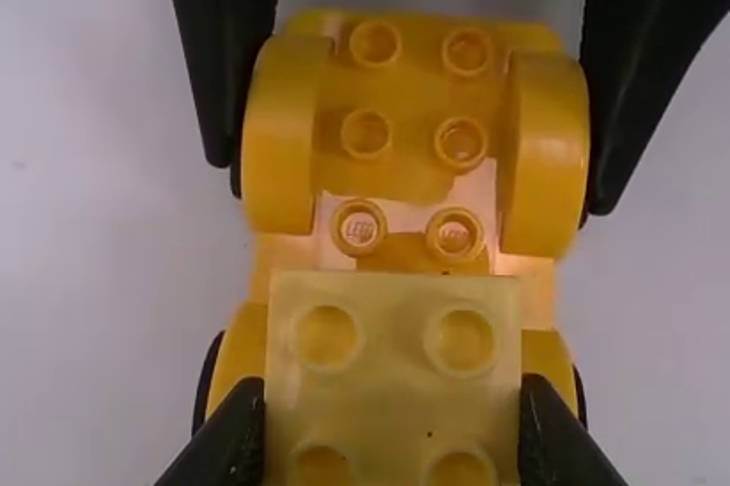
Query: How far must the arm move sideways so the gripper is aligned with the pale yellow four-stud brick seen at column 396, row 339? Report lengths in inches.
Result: 0.1 inches right
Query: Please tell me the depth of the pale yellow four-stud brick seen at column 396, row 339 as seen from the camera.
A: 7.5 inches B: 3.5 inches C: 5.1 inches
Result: B
